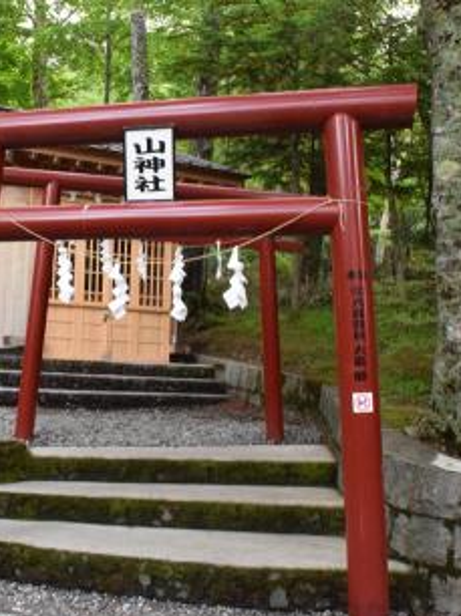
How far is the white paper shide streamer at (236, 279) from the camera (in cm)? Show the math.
Opposite edges: (233, 246), (236, 310)
True size ≈ 34.1 cm
Size in the image = √((236 − 233)² + (310 − 246)²) = 64 px
Focal length ≈ 690 px
Distance = focal length × true size / size in the image = 690 × 34.1 / 64 = 367.6 cm
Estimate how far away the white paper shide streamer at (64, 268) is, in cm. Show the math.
Opposite edges: (63, 241), (66, 303)
True size ≈ 39.3 cm
Size in the image = √((66 − 63)² + (303 − 241)²) = 62 px
Distance = focal length × true size / size in the image = 690 × 39.3 / 62 = 437.4 cm
